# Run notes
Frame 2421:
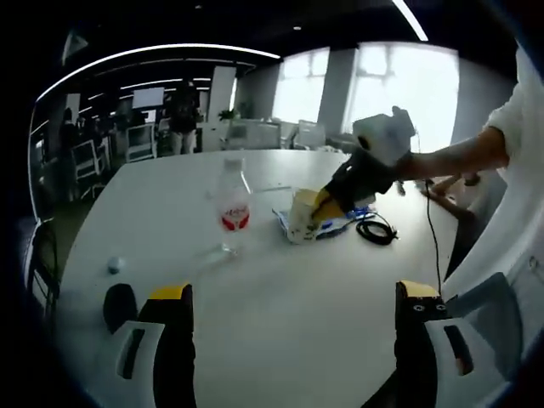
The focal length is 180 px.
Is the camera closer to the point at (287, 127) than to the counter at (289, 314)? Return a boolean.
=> false
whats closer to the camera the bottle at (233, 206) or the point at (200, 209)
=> the bottle at (233, 206)
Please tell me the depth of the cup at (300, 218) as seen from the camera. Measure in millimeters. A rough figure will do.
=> 284 millimetres
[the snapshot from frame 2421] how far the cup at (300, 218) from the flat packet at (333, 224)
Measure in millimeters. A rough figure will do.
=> 193 millimetres
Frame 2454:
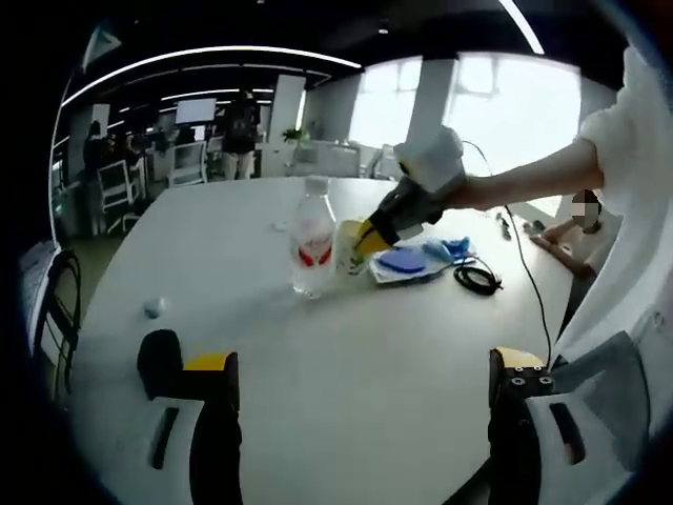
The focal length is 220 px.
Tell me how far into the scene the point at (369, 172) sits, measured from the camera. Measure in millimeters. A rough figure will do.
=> 2586 millimetres
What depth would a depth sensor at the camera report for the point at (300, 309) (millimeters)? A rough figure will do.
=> 306 millimetres
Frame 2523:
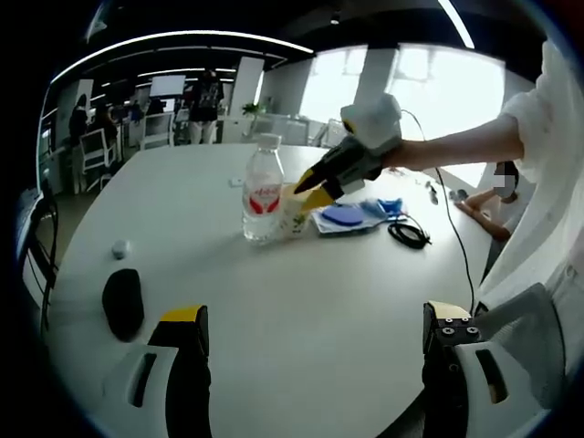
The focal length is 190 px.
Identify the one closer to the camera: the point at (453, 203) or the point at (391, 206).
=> the point at (391, 206)
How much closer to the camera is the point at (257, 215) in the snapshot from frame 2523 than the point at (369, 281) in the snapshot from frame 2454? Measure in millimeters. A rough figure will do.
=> 117 millimetres
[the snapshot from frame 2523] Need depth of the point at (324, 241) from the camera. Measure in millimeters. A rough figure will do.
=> 364 millimetres
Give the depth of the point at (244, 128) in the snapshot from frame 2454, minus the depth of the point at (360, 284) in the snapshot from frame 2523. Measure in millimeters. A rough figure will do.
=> 1721 millimetres
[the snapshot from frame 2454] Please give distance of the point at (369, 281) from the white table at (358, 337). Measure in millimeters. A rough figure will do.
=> 131 millimetres
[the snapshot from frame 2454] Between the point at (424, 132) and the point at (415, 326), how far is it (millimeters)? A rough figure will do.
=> 3121 millimetres
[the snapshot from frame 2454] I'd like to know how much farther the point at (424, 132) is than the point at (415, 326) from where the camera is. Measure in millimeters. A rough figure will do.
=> 2346 millimetres
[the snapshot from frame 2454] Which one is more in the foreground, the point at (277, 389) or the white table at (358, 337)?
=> the point at (277, 389)
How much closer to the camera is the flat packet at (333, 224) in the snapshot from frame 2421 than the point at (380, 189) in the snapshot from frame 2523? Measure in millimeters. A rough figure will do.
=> 299 millimetres
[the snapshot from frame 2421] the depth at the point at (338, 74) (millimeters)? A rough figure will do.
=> 2382 millimetres
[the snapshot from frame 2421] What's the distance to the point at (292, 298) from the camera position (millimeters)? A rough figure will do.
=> 256 millimetres
